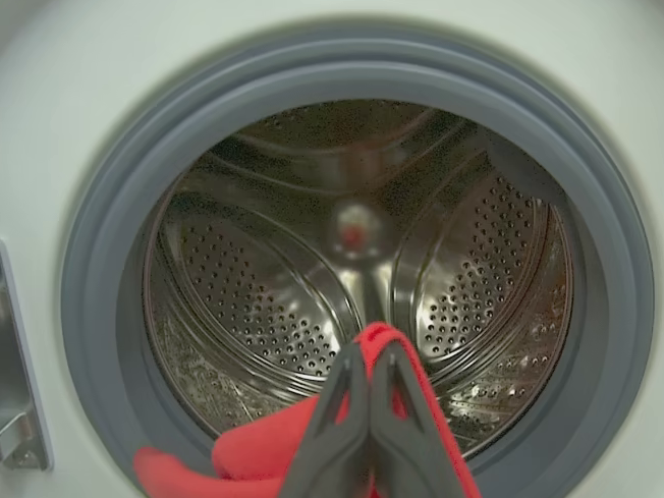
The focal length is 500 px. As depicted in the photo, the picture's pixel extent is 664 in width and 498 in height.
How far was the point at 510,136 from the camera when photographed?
0.214 m

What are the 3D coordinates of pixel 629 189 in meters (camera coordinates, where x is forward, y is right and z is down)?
(0.229, 0.144, -0.029)

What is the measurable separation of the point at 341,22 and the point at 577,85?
104mm

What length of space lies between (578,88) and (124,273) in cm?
22.0

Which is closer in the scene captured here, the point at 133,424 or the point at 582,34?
the point at 582,34

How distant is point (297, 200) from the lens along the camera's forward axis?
1.722 ft

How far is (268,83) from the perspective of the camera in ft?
0.658

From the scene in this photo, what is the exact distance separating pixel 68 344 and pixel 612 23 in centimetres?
28.0

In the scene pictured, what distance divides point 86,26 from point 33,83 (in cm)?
3.1

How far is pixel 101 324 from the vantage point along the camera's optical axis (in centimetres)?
24.2

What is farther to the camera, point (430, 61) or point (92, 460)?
point (92, 460)

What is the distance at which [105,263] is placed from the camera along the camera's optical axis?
0.757 feet

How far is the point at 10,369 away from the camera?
247 millimetres

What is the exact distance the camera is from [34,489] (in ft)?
0.903

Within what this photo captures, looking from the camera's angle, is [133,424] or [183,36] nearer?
[183,36]

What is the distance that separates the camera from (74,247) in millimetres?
225

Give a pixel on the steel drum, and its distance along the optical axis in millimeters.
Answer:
[366,247], 544 millimeters

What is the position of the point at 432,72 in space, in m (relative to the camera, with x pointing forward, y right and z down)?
(0.202, 0.041, -0.071)
